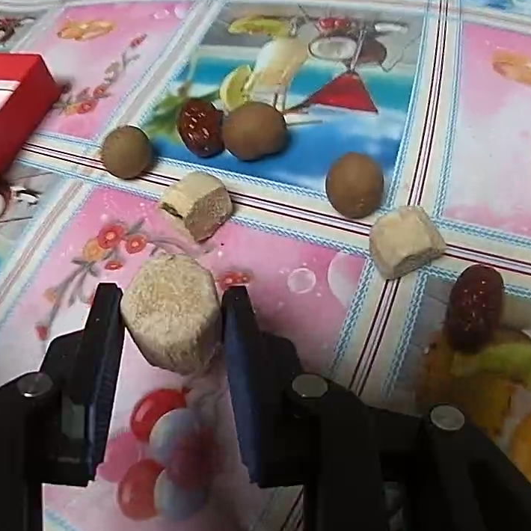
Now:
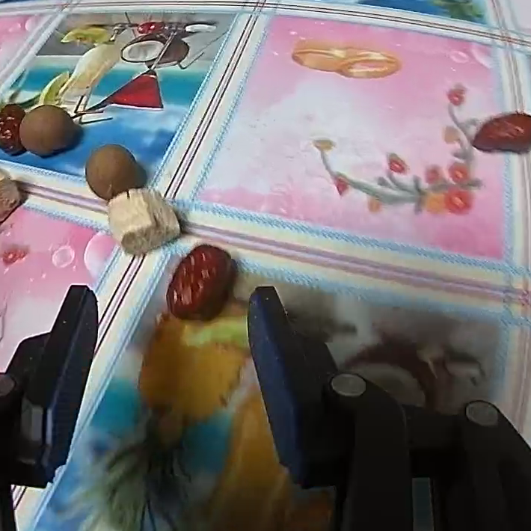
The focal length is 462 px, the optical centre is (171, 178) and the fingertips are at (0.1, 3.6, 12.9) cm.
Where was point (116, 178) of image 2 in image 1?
[369, 192]
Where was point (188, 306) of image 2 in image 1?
[465, 333]
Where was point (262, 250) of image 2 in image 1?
[514, 270]
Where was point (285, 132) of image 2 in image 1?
[508, 146]
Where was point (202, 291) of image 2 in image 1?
[481, 317]
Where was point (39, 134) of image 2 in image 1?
[249, 135]
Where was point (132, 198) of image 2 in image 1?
[406, 217]
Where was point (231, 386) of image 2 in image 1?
[503, 414]
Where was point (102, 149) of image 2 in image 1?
[348, 157]
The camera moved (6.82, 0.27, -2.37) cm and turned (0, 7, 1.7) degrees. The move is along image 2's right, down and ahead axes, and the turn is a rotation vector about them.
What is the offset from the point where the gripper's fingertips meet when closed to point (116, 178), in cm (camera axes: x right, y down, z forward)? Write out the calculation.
Match in image 1: (369, 192)
Lens distortion: large, but it mostly cancels out here
Without the rotation = (369, 192) rotated by (0, -7, -1.7) degrees = (306, 187)
Disparity in x = 306 − 116 = 190 px
Pixels from centre = 306 − 171 = 135 px
Depth = (focal length × move right − pixels from centre × move ahead) ÷ disparity = (462 × 6.82 − 135 × (-2.37)) ÷ 190 = (3150.84 − (-319.95)) ÷ 190 = 3470.79 ÷ 190 = 18.3 cm
Right of the camera = (x − centre x) × depth ÷ focal length = (116 − 171) × 18.3 ÷ 462 = -2.2 cm
Down from the camera = (y − centre y) × depth ÷ focal length = (178 − 178) × 18.3 ÷ 462 = 0.0 cm
From the fingertips = (right, down, depth) − fingertips = (-2.2, 0.0, 18.3) − (0.1, 3.6, 12.9) = (-2.3, -3.6, 5.4) cm
Is that point where the fingertips would close? no
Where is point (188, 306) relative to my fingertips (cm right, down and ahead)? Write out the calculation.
Match in image 1: (465, 333)
Lens distortion: too large to triangulate
Estimated depth ≈ 13.9 cm
Right of the camera = (x − centre x) × depth ÷ focal length = (188 − 171) × 13.9 ÷ 462 = 0.5 cm
Down from the camera = (y − centre y) × depth ÷ focal length = (306 − 178) × 13.9 ÷ 462 = 3.9 cm
From the fingertips = (right, down, depth) − fingertips = (0.5, 3.9, 13.9) − (0.1, 3.6, 12.9) = (0.4, 0.3, 1.0) cm
Is that point where the fingertips would close? maybe
